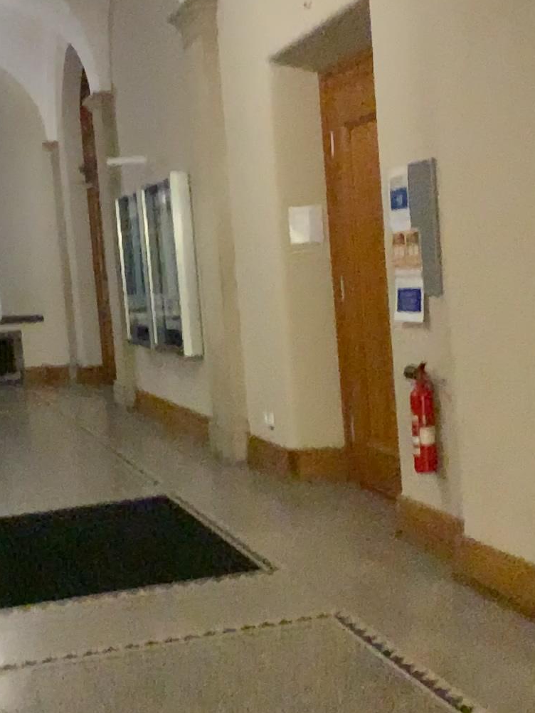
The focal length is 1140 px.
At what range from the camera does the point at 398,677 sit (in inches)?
151

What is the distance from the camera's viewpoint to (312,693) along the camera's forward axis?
3.73 m

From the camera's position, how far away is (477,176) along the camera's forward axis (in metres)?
4.52

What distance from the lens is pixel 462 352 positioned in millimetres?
4763

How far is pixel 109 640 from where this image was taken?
14.4 ft

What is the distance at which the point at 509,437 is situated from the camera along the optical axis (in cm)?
450
